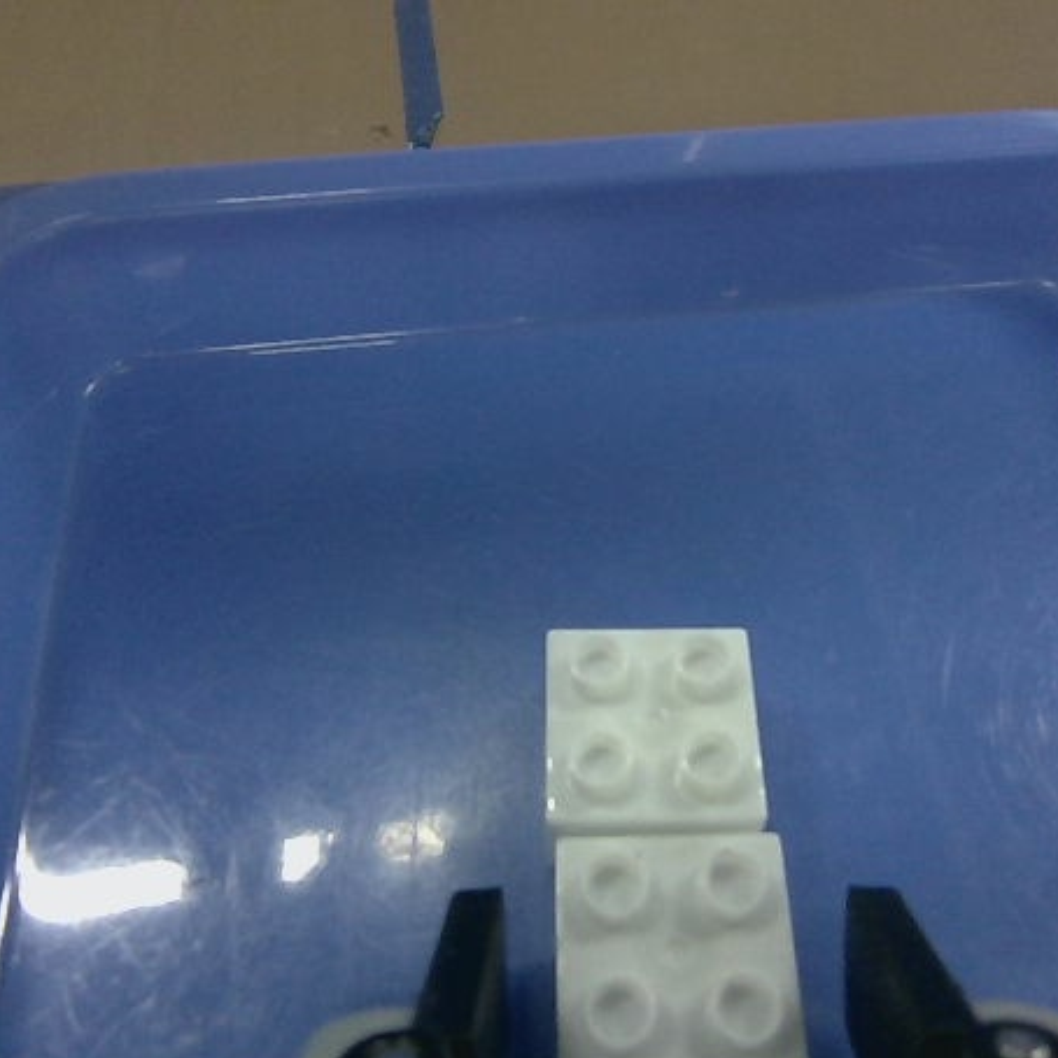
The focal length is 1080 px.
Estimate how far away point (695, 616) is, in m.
0.20
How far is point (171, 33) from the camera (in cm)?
30.5
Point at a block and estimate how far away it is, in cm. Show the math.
Pixel: (679, 996)
Edges: (558, 971), (796, 965)
Span in pixels = sqrt((796 - 558)^2 + (971 - 965)^2) = 238 px
True span: about 3.2 cm
Distance from the camera = focal length * true span / span in pixels = 1080 * 3.2 / 238 = 14.5 cm
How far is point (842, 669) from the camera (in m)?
0.19
